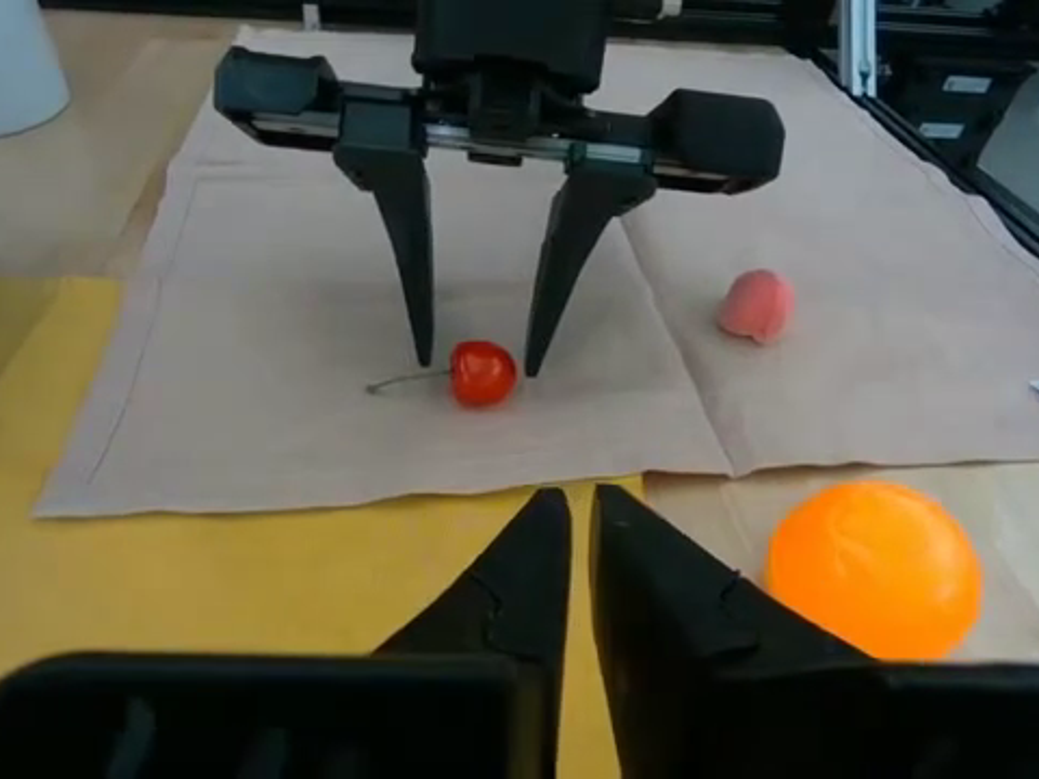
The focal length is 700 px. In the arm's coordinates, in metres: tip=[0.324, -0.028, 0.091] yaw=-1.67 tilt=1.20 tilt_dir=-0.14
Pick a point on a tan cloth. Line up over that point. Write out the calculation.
Tan cloth: pixel (232, 423)
Spot straight below the gripper: (524, 765)
Gap right in the image ≈ -0.101 m
Gap up in the image ≈ 0.108 m
Image right, in the arm's axes = (cos(yaw), sin(yaw)) = (cos(-1.67), sin(-1.67)) = (-0.099, -0.995)
Image up, in the arm's axes = (-sin(yaw), cos(yaw)) = (0.995, -0.099)
Move = gap right × image right + gap up × image up = -0.101 × (-0.099, -0.995) + 0.108 × (0.995, -0.099) = (0.117, 0.090) m
New position = tip + move = (0.324, -0.028) + (0.117, 0.090) = (0.441, 0.062) m
Distance to move = √(0.117² + 0.090²) = 0.148 m
Lined up already (within 0.02 m)? 0.148 ≥ 0.02, so no
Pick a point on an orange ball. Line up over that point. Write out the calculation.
Orange ball: pixel (871, 572)
Spot straight below the gripper: (524, 765)
Gap right in the image ≈ 0.086 m
Gap up in the image ≈ 0.034 m
Image right, in the arm's axes = (cos(yaw), sin(yaw)) = (cos(-1.67), sin(-1.67)) = (-0.099, -0.995)
Image up, in the arm's axes = (-sin(yaw), cos(yaw)) = (0.995, -0.099)
Move = gap right × image right + gap up × image up = 0.086 × (-0.099, -0.995) + 0.034 × (0.995, -0.099) = (0.025, -0.089) m
New position = tip + move = (0.324, -0.028) + (0.025, -0.089) = (0.349, -0.117) m
Distance to move = √(0.025² + (-0.089)²) = 0.092 m
Lined up already (within 0.02 m)? 0.092 ≥ 0.02, so no
